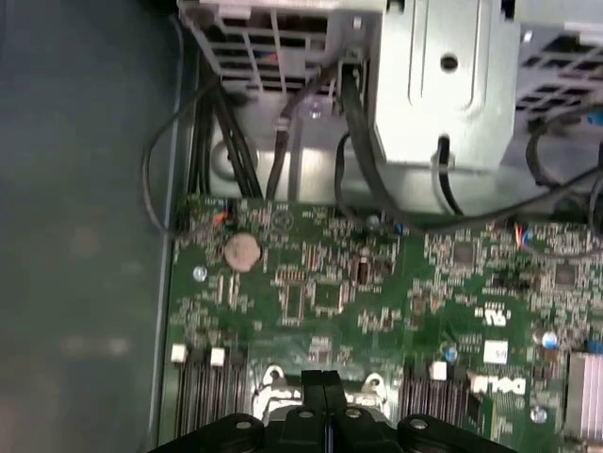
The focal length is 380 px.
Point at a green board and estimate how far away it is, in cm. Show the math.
Pixel: (287, 287)
Opposite edges: (167, 318), (582, 344)
Span in pixels = √((582 - 167)² + (344 - 318)²) = 416 px
Real span ≈ 23.3 cm
Depth = focal length × real span / span in pixels = 380 × 23.3 / 416 = 21.3 cm
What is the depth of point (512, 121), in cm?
12.7
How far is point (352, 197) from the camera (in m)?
0.22
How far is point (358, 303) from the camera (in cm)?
20.8
